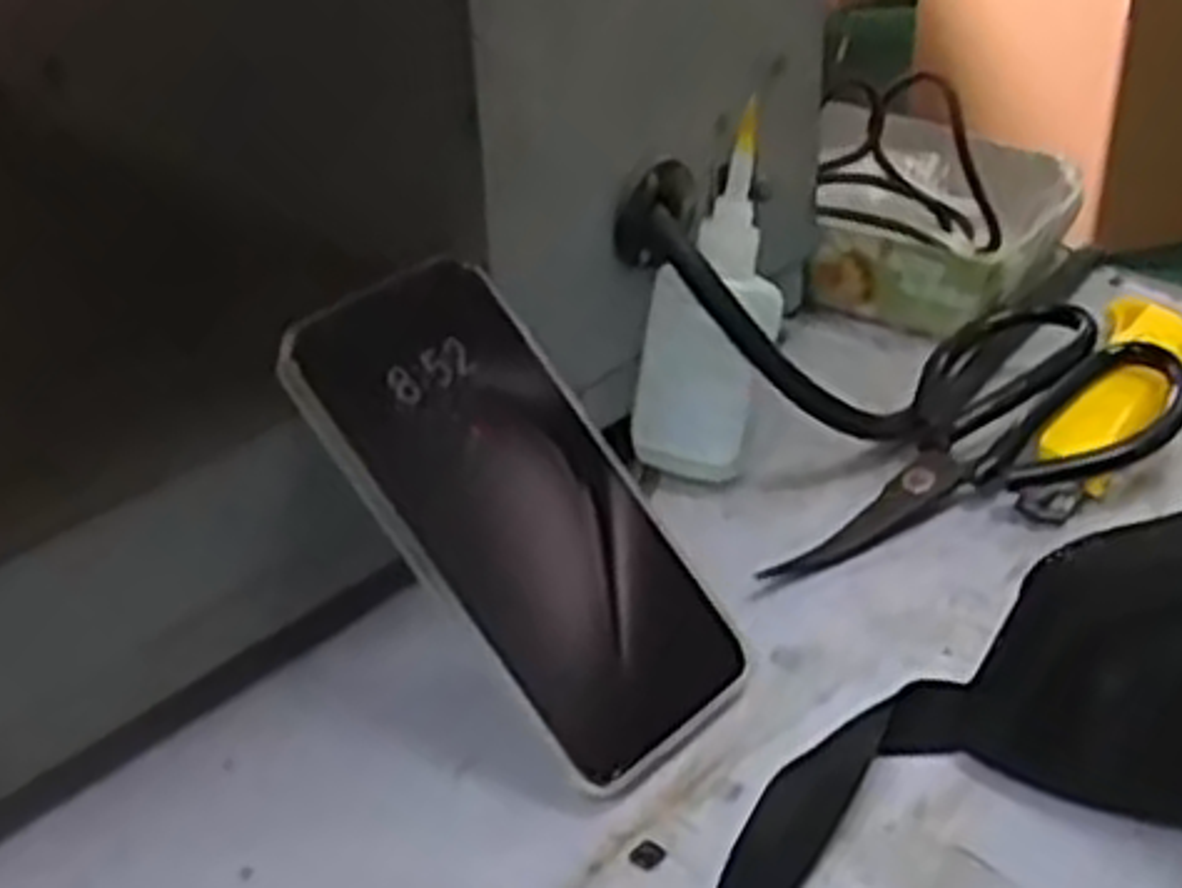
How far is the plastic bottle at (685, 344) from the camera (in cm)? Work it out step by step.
Edges: (752, 96), (683, 478)
Physical size across the line of sight ~ 14.0 cm
Size in the image = sqrt((752 - 683)**2 + (478 - 96)**2) = 388 px
Focal length ~ 1570 px
Depth = focal length * physical size / size in the image = 1570 * 14.0 / 388 = 56.6 cm
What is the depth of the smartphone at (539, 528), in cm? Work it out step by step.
Edges: (358, 292), (679, 747)
Physical size across the line of sight ~ 16.9 cm
Size in the image = sqrt((679 - 358)**2 + (747 - 292)**2) = 557 px
Depth = focal length * physical size / size in the image = 1570 * 16.9 / 557 = 47.6 cm
